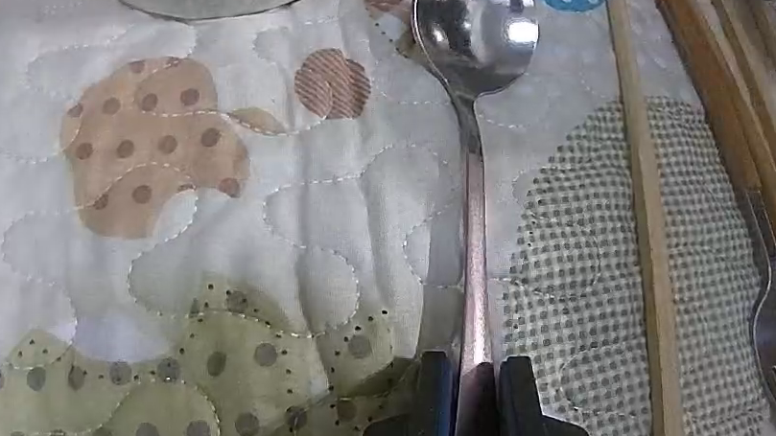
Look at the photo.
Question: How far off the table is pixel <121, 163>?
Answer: approx. 0.000 metres

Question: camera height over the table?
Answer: approx. 0.122 metres

